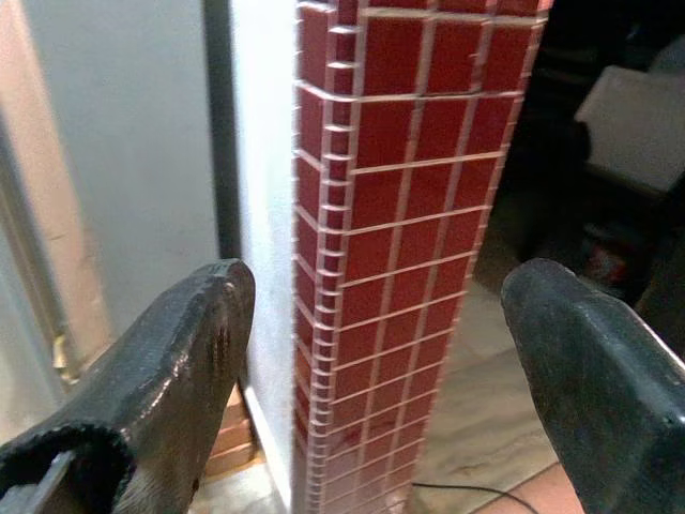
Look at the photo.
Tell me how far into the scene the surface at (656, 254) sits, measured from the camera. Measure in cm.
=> Close to 99.8cm.
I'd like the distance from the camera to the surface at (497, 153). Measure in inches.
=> 14.5in from the camera.
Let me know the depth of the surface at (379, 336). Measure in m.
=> It's 0.425m away.
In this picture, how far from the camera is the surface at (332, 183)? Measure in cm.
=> Close to 31.6cm.
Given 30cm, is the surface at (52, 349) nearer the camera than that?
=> No
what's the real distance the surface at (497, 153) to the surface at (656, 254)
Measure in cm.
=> Estimated: 87.2cm.
